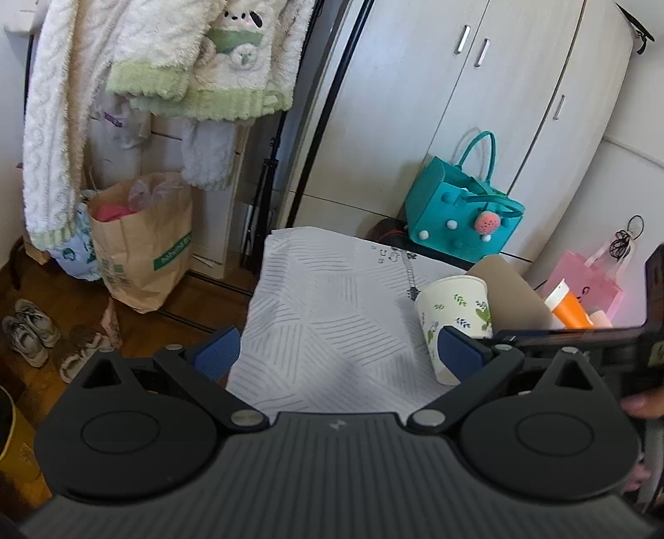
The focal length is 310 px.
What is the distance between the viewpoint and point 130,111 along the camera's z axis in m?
0.72

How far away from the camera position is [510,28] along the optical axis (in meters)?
0.61

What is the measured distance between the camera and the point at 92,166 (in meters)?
0.88

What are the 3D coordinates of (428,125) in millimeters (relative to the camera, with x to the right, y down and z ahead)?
(264, -370, 795)

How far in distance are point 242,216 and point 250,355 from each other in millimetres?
1004

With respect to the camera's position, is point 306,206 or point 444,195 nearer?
point 444,195

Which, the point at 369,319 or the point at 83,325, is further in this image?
the point at 83,325

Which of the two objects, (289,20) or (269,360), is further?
(289,20)

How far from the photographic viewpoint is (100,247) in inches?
25.11

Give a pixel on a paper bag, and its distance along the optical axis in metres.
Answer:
(141,245), 0.685 metres

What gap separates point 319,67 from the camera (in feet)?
2.41

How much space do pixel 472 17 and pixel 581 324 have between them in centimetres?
80.9

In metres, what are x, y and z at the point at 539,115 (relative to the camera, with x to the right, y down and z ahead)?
(0.668, -0.458, 0.772)

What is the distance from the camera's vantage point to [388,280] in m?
0.34

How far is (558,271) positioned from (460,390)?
1.15 metres

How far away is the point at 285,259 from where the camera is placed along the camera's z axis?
30.0 centimetres

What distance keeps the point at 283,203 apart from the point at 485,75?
72.8cm

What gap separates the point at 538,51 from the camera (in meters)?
0.64
